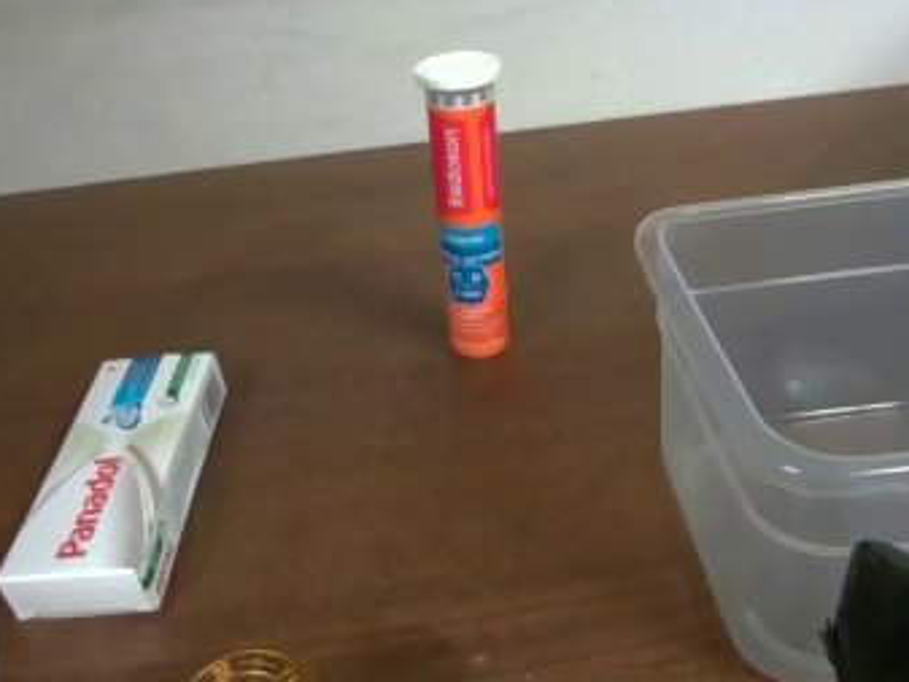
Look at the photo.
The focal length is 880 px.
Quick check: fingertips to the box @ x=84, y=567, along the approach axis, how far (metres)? Roughly 0.149 m.
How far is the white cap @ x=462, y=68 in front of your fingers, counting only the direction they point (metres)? Roughly 0.274 m.
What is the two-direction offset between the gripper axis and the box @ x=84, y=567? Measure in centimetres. Left: 11.2 cm, down: 14.1 cm.
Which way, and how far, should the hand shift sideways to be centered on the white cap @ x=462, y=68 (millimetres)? Right: 16 mm.
